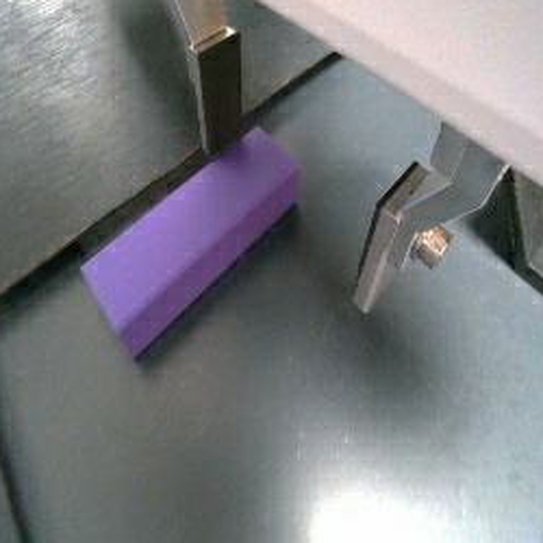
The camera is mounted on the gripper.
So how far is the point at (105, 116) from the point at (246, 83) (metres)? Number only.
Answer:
0.080
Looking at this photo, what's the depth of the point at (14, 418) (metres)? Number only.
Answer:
0.130
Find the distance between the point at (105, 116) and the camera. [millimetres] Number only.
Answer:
163
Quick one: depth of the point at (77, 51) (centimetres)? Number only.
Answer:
15.7
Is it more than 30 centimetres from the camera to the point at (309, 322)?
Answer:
no
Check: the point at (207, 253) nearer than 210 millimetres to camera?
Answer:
yes
